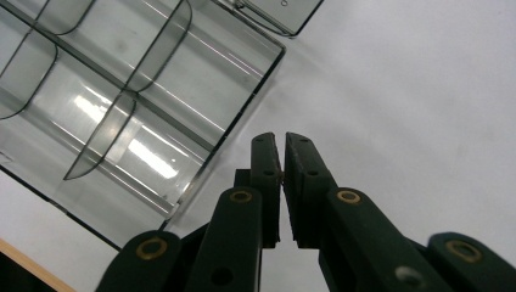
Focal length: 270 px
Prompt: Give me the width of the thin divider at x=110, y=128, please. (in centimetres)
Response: approximately 1.3cm

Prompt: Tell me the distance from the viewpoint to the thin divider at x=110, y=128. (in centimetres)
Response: approximately 16.5cm

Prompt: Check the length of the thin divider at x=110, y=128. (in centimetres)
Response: approximately 6.4cm

